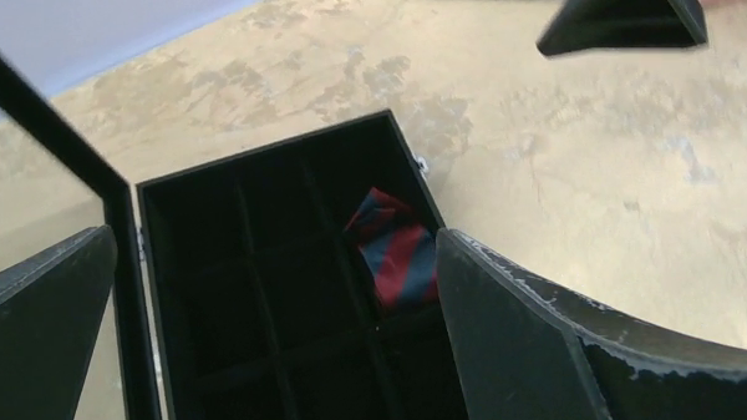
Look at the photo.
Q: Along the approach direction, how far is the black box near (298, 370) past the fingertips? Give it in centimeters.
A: 7.1
